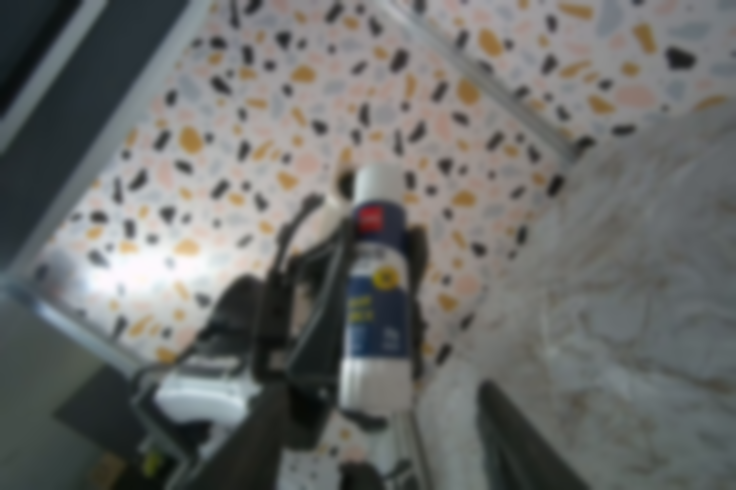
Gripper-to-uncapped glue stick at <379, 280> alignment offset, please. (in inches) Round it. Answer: left: 0, up: 1
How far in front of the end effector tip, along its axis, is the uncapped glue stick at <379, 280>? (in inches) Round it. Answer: 1
